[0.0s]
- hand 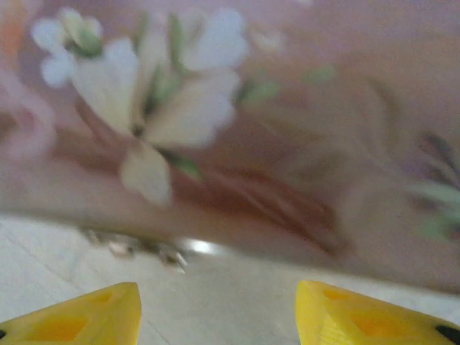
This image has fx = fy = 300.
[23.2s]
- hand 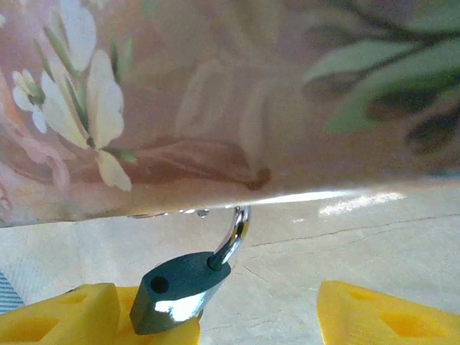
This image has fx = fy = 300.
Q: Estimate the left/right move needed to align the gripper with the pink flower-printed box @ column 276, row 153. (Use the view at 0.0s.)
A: 2.6 cm right
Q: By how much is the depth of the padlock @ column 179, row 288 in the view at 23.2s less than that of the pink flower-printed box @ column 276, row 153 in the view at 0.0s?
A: 4.8 cm
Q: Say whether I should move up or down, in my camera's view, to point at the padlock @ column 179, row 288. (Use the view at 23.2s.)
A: Up
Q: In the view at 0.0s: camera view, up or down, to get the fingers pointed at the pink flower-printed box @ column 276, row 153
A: Up
